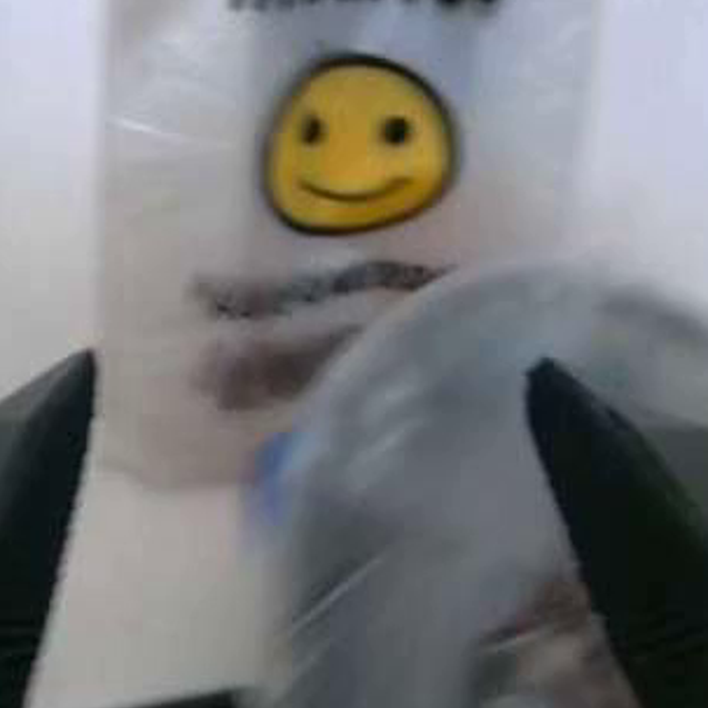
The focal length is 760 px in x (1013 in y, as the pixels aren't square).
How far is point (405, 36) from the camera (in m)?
0.458
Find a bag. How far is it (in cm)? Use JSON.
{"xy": [351, 38], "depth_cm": 45.9}
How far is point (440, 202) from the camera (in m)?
0.499
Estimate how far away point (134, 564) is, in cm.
58.5
